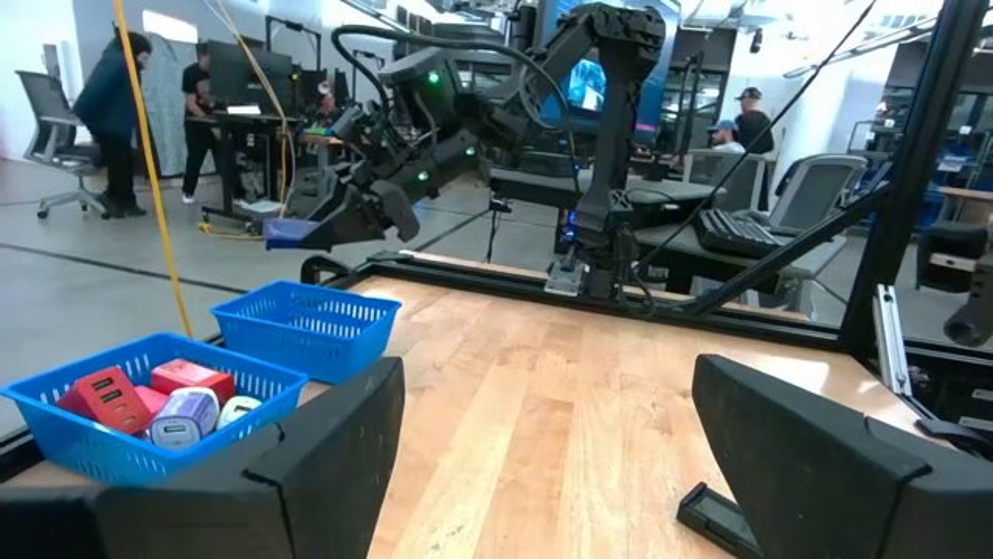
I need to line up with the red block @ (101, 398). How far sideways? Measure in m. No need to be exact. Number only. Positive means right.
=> -0.26
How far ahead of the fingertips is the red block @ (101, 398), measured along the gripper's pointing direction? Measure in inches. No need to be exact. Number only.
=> 7
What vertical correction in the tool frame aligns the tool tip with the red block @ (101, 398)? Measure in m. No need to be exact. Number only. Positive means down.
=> 0.12
